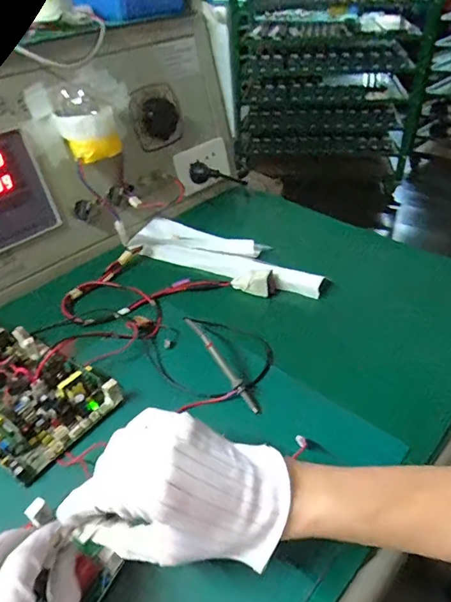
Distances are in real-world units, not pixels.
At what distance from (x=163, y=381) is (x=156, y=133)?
45.5 centimetres

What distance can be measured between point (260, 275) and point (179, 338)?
0.143 m

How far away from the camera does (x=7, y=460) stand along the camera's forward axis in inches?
16.68

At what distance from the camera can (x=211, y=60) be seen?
2.805ft

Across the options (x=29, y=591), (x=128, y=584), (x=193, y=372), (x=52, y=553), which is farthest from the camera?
(x=193, y=372)

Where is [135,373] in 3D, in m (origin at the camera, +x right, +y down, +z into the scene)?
(-0.103, 0.082, 0.507)

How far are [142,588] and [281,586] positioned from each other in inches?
4.16

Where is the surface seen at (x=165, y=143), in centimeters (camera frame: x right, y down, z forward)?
(-10.5, -27.4, 77.8)

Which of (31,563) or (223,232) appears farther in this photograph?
(223,232)

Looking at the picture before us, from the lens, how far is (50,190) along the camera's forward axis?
0.650 meters

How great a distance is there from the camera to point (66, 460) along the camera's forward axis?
0.424 m

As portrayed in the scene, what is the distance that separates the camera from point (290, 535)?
11.91 inches

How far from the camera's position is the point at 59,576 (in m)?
0.288

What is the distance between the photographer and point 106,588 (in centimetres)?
33.3

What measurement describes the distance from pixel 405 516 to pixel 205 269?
1.478 feet

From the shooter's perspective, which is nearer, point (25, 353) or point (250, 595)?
point (250, 595)

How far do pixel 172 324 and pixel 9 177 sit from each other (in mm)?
299

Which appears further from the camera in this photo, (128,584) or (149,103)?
(149,103)

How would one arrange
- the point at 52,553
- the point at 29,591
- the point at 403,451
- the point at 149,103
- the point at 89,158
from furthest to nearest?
the point at 149,103 → the point at 89,158 → the point at 403,451 → the point at 52,553 → the point at 29,591

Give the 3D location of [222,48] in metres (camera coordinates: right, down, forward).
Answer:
(-0.005, -0.464, 0.820)

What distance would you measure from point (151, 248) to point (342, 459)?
0.449 m

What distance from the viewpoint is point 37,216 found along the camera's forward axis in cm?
64.5

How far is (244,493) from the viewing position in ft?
0.972
